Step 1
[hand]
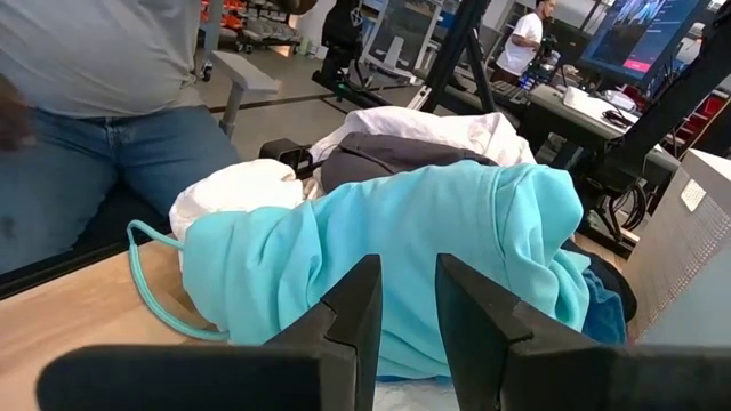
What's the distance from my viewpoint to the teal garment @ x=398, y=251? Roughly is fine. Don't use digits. one hundred ninety-nine millimetres
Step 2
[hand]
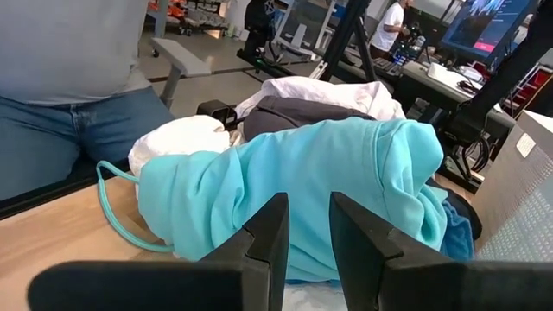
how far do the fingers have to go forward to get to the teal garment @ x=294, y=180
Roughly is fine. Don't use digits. ninety-one millimetres
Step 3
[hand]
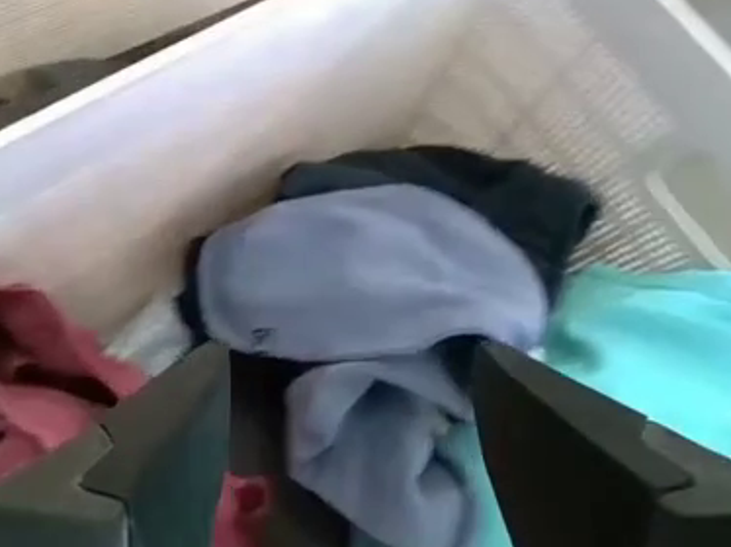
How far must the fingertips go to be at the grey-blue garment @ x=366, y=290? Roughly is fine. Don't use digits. one hundred three millimetres
